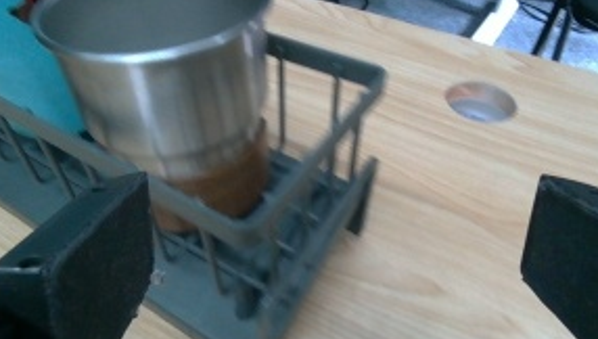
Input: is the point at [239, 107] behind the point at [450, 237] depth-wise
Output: Nope.
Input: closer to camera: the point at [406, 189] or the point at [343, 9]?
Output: The point at [406, 189].
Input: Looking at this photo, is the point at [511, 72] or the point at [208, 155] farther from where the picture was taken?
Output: The point at [511, 72].
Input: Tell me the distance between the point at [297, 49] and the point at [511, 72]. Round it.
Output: 0.24 metres.
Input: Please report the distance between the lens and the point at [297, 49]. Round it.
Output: 0.19 metres.
